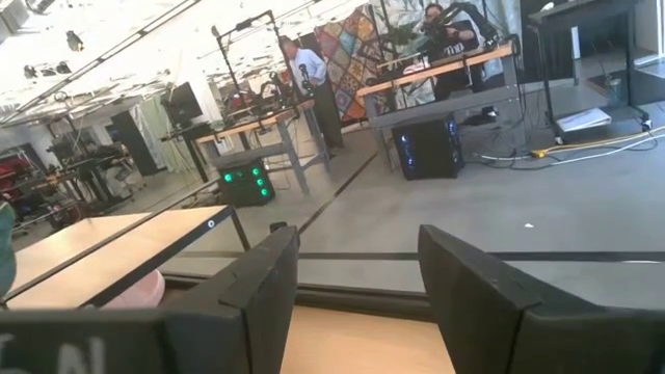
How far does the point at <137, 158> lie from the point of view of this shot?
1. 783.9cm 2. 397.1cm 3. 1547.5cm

2

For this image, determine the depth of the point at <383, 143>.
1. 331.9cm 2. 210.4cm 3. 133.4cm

1

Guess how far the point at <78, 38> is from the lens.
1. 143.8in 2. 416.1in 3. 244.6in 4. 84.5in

1

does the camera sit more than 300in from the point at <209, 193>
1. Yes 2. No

2

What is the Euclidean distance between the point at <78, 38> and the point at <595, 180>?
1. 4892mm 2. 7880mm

1

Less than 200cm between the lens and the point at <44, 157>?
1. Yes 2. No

2

